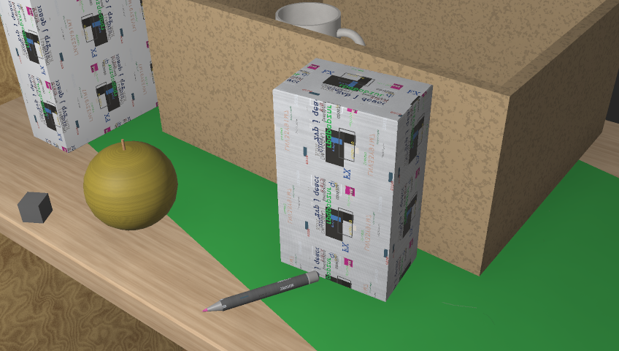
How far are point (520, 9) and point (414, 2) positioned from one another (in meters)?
0.135

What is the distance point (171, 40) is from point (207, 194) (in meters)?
0.162

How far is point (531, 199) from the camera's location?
62.3 centimetres

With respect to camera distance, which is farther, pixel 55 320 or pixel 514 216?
pixel 55 320

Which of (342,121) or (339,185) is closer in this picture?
(342,121)

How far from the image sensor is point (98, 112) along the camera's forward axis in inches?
29.99

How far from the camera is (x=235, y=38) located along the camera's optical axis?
63.4cm

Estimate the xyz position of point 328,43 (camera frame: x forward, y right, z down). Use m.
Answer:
(0.564, 0.016, -0.109)

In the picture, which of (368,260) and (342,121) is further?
(368,260)

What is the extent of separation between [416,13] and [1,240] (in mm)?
741

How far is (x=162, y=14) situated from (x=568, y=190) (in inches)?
17.43

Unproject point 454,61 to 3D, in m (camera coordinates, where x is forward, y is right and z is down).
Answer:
(0.835, 0.178, -0.139)

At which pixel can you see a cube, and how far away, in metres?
(35, 207), 0.634 metres

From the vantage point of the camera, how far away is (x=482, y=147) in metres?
0.514

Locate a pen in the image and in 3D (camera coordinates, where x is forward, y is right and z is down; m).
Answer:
[264, 292], at (0.552, -0.036, 0.094)

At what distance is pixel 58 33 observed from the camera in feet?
2.255

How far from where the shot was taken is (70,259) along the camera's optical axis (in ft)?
1.984

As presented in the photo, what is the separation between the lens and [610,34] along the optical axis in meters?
0.646

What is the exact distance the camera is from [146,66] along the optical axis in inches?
31.37
